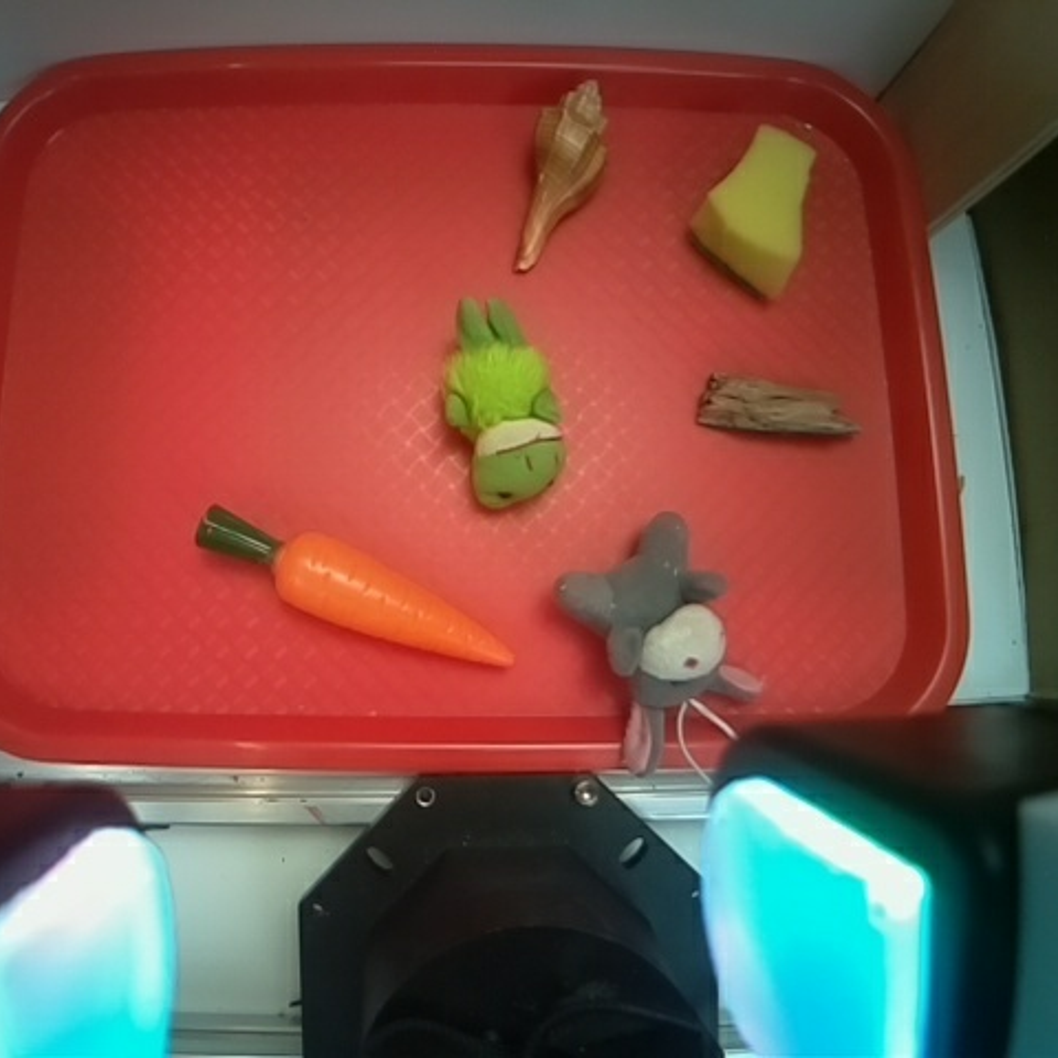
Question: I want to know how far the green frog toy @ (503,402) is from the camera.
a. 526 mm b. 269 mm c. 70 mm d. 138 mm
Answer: b.

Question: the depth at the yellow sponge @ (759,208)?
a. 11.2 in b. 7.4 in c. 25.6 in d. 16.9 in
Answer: a.

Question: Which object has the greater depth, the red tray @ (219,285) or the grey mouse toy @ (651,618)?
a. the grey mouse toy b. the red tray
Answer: b.

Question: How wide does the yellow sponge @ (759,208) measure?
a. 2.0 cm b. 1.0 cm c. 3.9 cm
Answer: c.

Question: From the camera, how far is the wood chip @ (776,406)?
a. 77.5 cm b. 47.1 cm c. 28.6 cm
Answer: c.

